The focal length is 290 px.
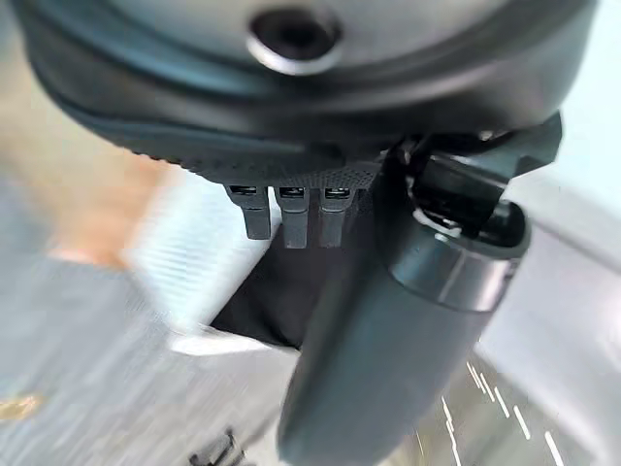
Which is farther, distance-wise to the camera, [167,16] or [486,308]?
[486,308]

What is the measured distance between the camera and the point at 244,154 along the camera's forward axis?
0.068 m

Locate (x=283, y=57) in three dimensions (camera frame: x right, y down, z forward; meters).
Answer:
(-0.007, -0.031, 0.050)

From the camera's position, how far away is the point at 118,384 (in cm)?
125.5

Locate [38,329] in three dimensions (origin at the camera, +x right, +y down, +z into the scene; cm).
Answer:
(-82.4, 24.5, 84.1)

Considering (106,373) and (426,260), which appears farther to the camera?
(106,373)

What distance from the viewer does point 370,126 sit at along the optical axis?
5.8 cm

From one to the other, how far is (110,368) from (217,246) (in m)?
1.183

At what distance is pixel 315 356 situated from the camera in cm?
9.0

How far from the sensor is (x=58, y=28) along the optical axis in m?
0.042

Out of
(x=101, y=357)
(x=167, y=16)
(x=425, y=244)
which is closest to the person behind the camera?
(x=167, y=16)

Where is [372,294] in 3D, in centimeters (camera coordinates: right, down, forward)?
(1.2, 1.2, 7.2)

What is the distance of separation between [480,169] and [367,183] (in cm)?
3.7

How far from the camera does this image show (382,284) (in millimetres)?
70

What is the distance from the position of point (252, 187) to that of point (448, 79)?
8.4 cm

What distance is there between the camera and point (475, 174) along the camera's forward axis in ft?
0.202

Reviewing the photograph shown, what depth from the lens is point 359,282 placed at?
74 millimetres

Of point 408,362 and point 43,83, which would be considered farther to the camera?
point 408,362

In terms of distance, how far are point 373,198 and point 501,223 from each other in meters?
0.028

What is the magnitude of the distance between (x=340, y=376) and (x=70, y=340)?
3.985ft

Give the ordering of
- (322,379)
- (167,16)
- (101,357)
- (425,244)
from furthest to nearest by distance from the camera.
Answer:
(101,357) > (322,379) > (425,244) > (167,16)

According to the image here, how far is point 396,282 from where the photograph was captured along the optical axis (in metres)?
0.068

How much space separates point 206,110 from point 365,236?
0.043 meters
